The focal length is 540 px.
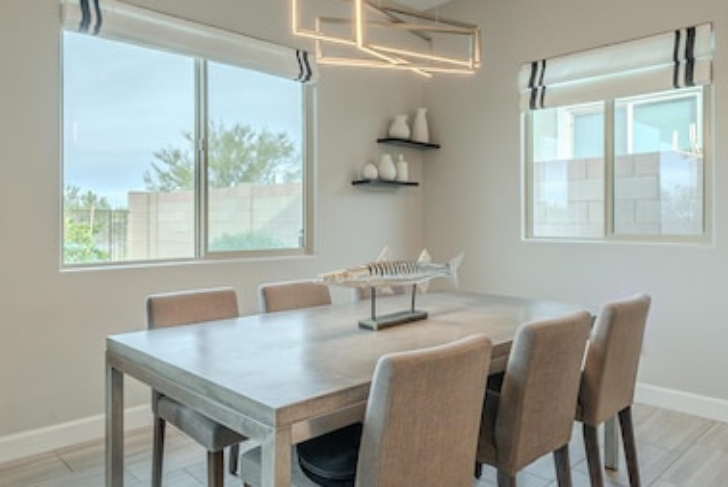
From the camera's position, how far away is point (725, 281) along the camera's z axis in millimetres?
3412

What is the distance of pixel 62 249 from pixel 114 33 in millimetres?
1193

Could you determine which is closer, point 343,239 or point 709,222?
point 709,222

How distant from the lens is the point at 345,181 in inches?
164

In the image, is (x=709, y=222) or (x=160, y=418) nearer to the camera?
(x=160, y=418)

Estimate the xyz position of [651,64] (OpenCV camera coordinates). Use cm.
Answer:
(179, -113, 355)

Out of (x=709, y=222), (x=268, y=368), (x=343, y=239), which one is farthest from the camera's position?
(x=343, y=239)

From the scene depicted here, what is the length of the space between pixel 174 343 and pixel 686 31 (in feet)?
11.4

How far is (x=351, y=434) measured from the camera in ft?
5.88

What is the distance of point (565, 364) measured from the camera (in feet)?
6.18

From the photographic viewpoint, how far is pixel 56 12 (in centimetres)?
258

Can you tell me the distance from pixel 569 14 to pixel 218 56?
248 cm

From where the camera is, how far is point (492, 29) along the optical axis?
429 cm

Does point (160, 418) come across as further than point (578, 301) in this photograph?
No

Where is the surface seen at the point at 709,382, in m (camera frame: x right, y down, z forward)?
(2.04, 0.82, 3.49)

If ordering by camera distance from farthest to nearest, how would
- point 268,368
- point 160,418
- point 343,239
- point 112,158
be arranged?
point 343,239 → point 112,158 → point 160,418 → point 268,368

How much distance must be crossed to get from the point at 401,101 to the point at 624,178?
70.9 inches

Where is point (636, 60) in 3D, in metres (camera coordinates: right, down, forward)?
(1.72, -1.18, 3.60)

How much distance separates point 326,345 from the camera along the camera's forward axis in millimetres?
1868

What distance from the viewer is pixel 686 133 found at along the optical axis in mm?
3569

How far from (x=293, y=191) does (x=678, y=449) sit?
2.72 meters

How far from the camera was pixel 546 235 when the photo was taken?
4.18 metres

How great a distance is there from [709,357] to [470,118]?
2295 millimetres
